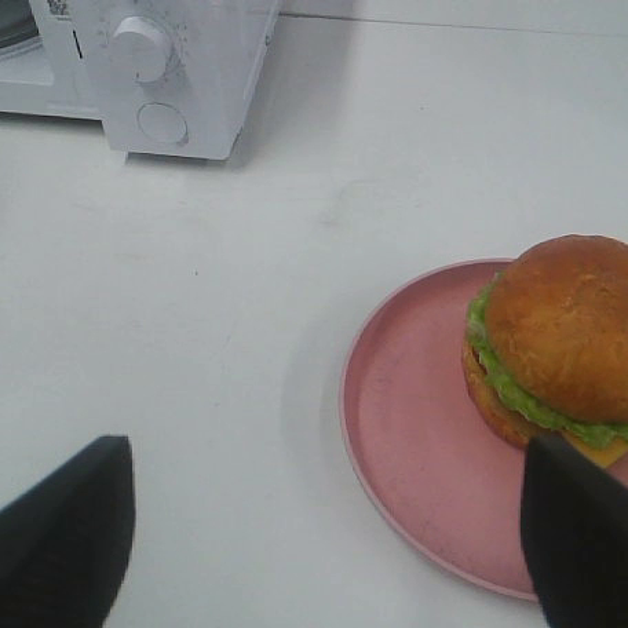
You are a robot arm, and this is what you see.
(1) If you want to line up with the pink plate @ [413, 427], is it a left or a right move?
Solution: right
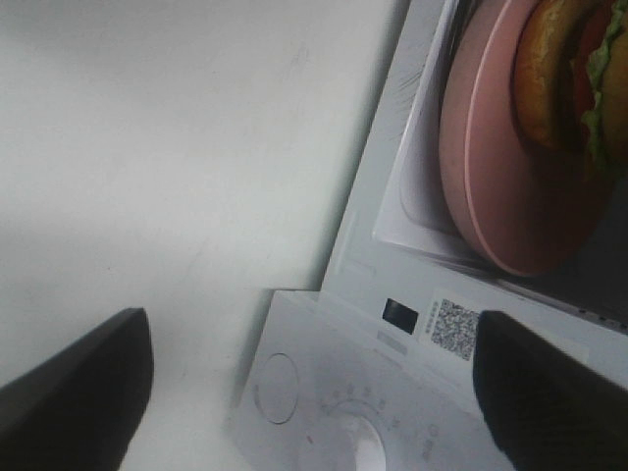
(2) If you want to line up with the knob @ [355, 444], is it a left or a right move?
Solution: right
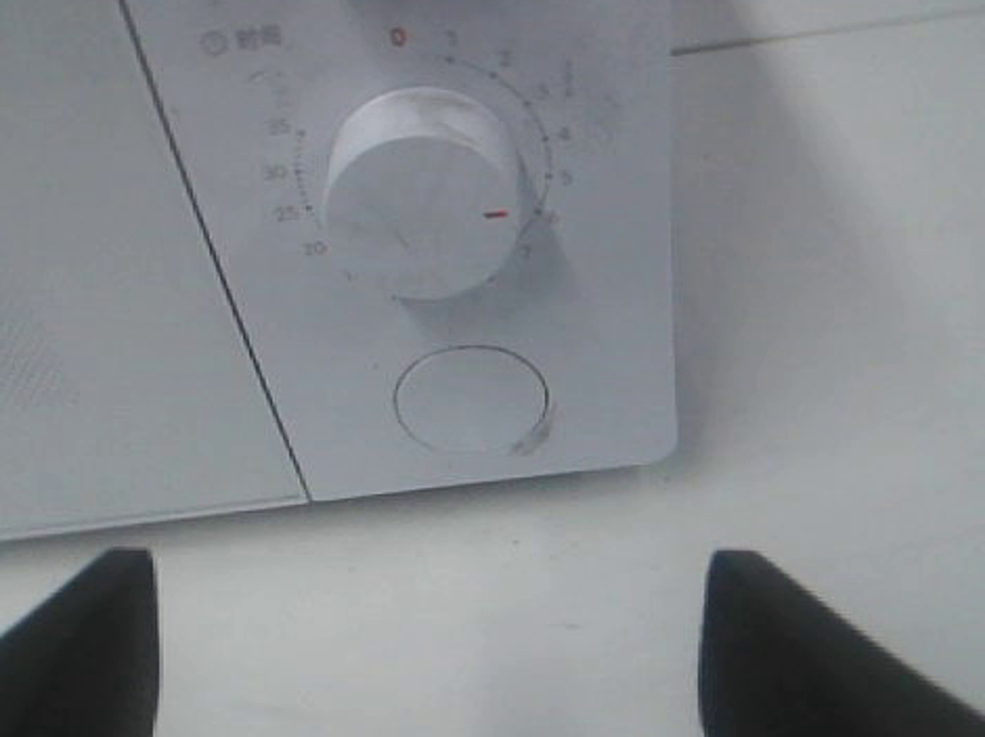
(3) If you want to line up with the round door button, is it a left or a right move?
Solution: right
